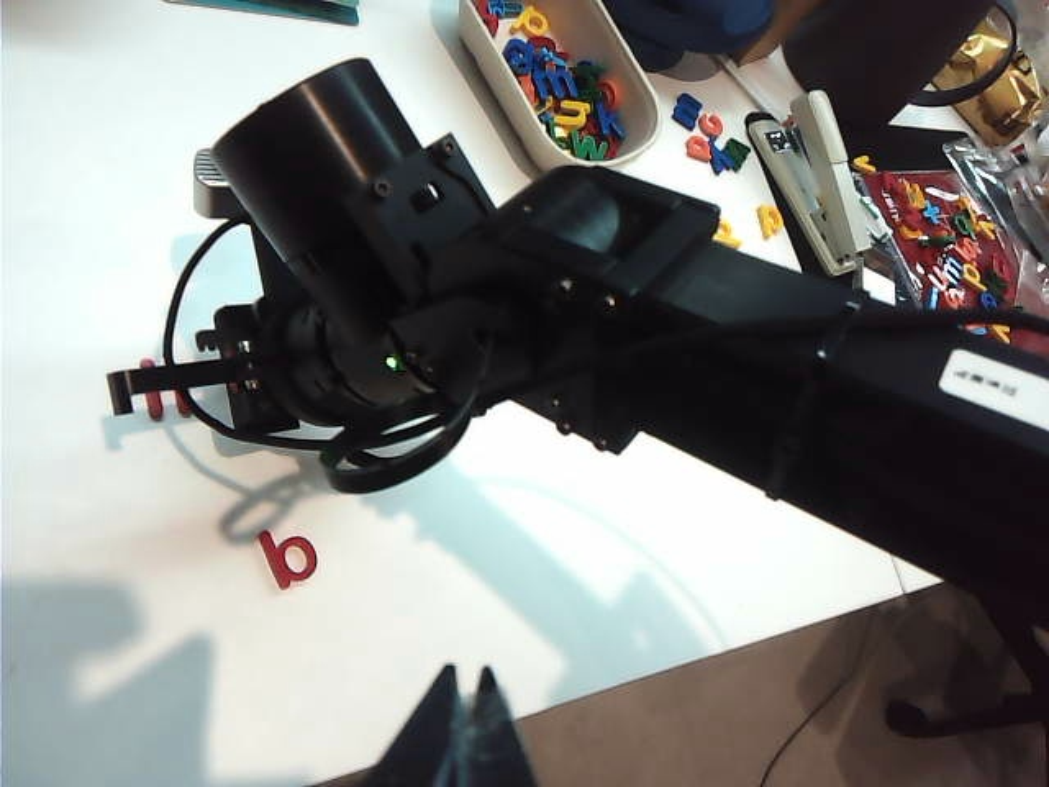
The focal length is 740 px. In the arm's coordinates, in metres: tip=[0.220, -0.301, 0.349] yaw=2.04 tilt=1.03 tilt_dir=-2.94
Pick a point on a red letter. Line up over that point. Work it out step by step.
Red letter: at (286, 574)
Spot straight below the gripper: (236, 747)
Gap right in the picture ≈ 0.008 m
Gap up in the picture ≈ 0.081 m
Picture right, in the arm's axes = (cos(yaw), sin(yaw)) = (cos(2.04), sin(2.04)) = (-0.452, 0.892)
Picture up, in the arm's axes = (-sin(yaw), cos(yaw)) = (-0.892, -0.452)
Move = gap right × picture right + gap up × picture up = 0.008 × (-0.452, 0.892) + 0.081 × (-0.892, -0.452) = (-0.076, -0.029) m
Target = tip + move = (0.220, -0.301) + (-0.076, -0.029) = (0.144, -0.330) m
Distance to move = √((-0.076)² + (-0.029)²) = 0.081 m
Lined up already (within 0.02 m)? 0.081 ≥ 0.02, so no
